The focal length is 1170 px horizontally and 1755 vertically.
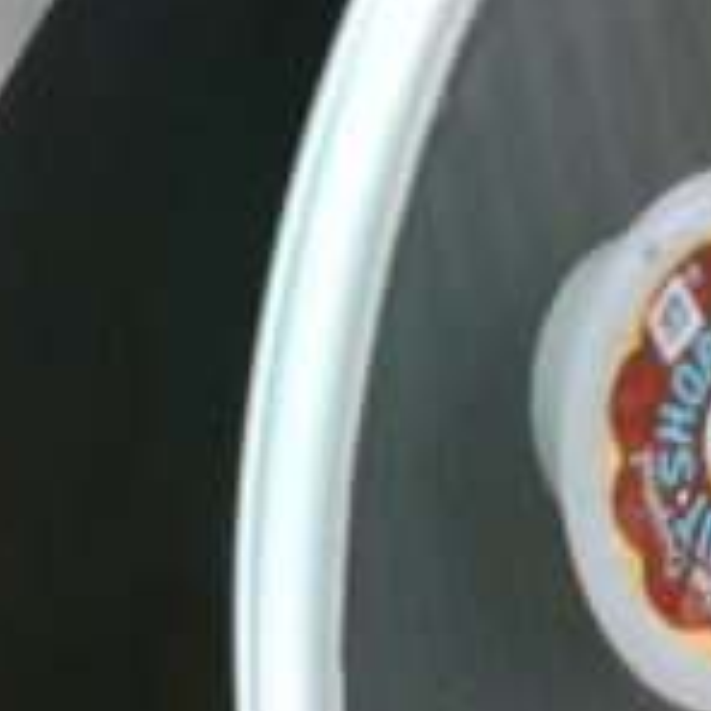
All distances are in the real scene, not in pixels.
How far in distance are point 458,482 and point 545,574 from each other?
19 mm

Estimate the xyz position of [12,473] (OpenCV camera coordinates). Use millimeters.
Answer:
(-108, 25, 371)

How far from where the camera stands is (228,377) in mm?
375

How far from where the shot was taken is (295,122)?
374 mm

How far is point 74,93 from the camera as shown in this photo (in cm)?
36.9

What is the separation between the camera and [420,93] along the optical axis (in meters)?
0.201

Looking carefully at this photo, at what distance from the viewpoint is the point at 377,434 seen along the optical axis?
0.677ft

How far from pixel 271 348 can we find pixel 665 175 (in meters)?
0.072

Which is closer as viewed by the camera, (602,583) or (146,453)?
(602,583)

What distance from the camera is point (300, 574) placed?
20.2 cm

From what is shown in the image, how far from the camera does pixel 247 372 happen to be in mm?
375

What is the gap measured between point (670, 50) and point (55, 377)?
0.739 feet

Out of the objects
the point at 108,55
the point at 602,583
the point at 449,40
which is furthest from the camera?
the point at 108,55

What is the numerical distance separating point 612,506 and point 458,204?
0.176 feet

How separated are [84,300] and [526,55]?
8.00 inches

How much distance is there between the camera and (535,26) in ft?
0.672

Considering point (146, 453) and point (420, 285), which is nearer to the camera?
point (420, 285)

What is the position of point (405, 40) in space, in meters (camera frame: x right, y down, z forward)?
(0.009, -0.036, 0.200)

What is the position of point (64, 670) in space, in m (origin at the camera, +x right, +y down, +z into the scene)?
(-0.092, 0.067, 0.374)

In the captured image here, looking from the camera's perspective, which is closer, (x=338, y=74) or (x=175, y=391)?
(x=338, y=74)

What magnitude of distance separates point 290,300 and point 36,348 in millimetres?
187

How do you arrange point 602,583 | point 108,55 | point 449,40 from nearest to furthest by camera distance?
point 602,583, point 449,40, point 108,55

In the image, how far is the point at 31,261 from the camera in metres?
0.370
